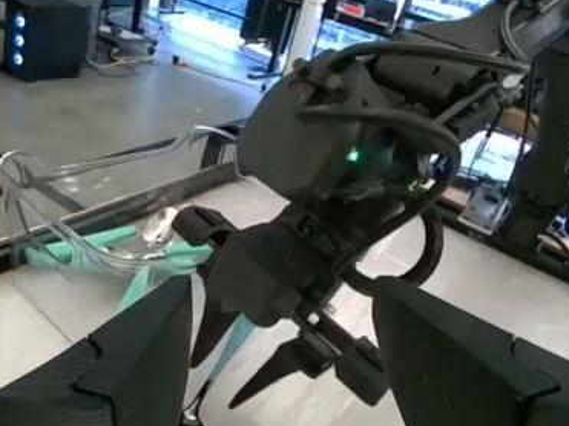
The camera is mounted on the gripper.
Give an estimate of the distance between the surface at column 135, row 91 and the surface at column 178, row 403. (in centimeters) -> About 366.0cm
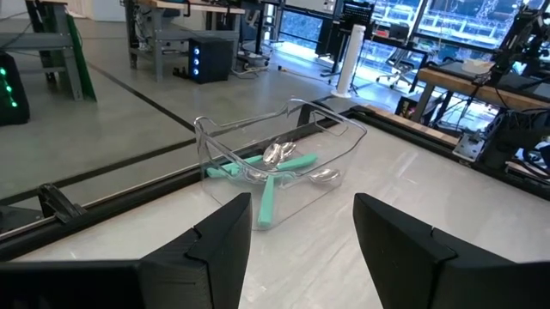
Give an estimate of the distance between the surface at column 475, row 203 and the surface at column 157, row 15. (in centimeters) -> About 327.6cm
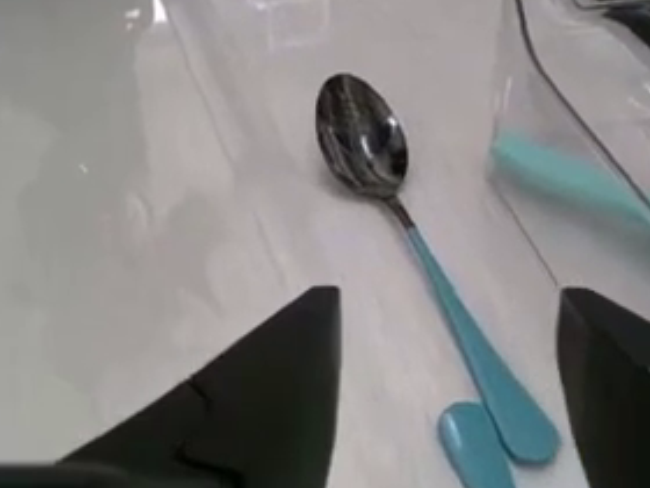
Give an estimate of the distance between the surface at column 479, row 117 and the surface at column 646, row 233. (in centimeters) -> About 11.3cm
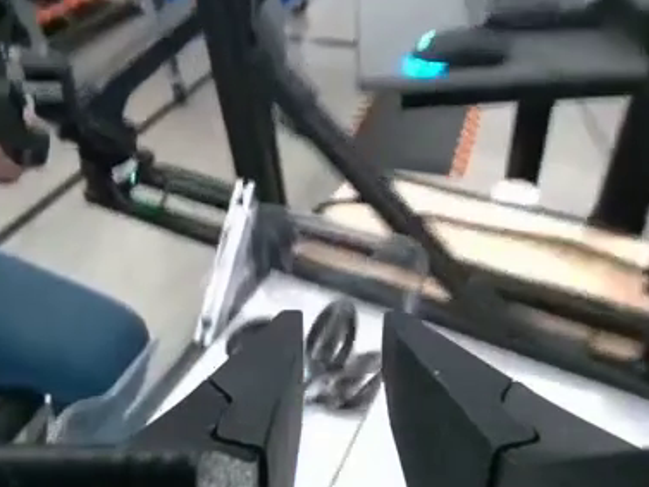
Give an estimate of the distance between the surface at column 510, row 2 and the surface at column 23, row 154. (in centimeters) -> About 66.9cm
